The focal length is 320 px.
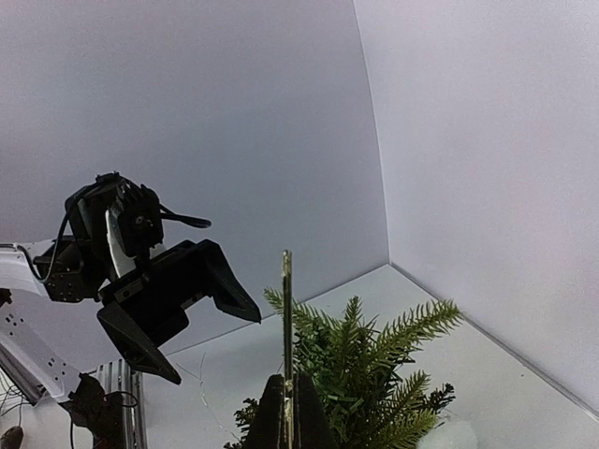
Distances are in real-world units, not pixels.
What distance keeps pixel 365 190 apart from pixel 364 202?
0.031 meters

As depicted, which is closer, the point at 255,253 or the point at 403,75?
the point at 403,75

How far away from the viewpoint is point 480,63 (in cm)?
40.0

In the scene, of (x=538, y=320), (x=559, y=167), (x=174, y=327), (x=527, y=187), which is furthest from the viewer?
(x=538, y=320)

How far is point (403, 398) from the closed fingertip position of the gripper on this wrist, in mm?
123

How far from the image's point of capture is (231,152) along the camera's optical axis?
61.5 cm

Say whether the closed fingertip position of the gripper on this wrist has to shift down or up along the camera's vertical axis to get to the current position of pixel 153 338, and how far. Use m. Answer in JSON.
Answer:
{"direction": "down", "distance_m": 0.047}

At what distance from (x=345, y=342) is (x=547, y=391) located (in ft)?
1.756

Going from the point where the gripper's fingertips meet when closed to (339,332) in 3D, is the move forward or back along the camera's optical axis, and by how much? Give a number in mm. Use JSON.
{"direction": "forward", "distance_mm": 73}

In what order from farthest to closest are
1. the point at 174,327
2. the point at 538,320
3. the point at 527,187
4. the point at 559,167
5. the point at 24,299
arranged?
the point at 24,299, the point at 538,320, the point at 527,187, the point at 559,167, the point at 174,327

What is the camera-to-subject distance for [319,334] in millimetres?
175

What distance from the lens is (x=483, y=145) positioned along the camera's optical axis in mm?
462

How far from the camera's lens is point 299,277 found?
30.60 inches

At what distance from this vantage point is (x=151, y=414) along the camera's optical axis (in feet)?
1.801

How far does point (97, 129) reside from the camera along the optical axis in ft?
1.642

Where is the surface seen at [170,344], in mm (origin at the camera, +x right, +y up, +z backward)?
(-294, -287, -701)

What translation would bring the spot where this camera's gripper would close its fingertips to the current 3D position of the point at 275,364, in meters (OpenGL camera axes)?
(-0.036, -0.240, -0.540)

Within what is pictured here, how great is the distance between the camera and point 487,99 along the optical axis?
1.376 feet

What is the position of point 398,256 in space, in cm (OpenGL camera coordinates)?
(28.4, -8.5, -83.6)

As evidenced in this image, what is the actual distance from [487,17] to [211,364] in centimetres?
84.1

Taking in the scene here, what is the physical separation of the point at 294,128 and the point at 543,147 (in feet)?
1.540

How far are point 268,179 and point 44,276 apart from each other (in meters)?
0.464

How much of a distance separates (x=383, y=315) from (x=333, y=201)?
288 mm

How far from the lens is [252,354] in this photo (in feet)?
2.200

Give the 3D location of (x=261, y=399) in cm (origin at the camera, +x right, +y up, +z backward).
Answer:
(-0.8, -4.6, -7.6)

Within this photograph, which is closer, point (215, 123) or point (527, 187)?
point (527, 187)

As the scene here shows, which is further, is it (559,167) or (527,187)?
(527,187)
